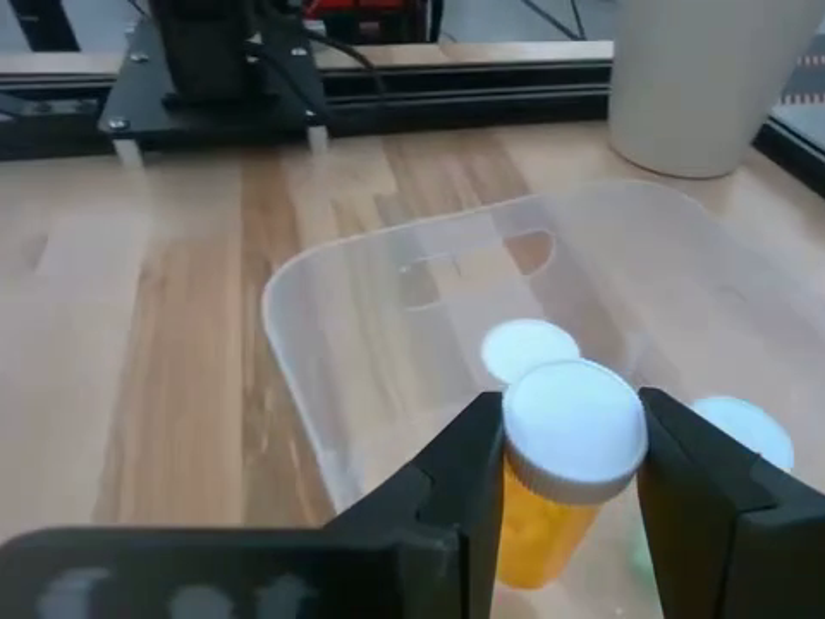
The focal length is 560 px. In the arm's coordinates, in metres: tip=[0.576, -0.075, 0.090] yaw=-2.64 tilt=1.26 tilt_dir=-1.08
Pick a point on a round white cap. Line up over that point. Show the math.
Round white cap: at (569, 451)
Spot straight below the gripper: (544, 407)
Error right in the image ~ 0.003 m
Error up in the image ~ -0.016 m
Image right, in the arm's axes = (cos(yaw), sin(yaw)) = (cos(-2.64), sin(-2.64)) = (-0.877, -0.481)
Image up, in the arm's axes = (-sin(yaw), cos(yaw)) = (0.481, -0.877)
Move = error right * image right + error up * image up = 0.003 * (-0.877, -0.481) + (-0.016) * (0.481, -0.877) = (-0.010, 0.013) m
Target = tip + move = (0.576, -0.075) + (-0.010, 0.013) = (0.566, -0.062) m
Distance to move = sqrt((-0.010)**2 + 0.013**2) = 0.016 m
Lined up to begin with (within 0.02 m)? 0.016 < 0.02, so yes
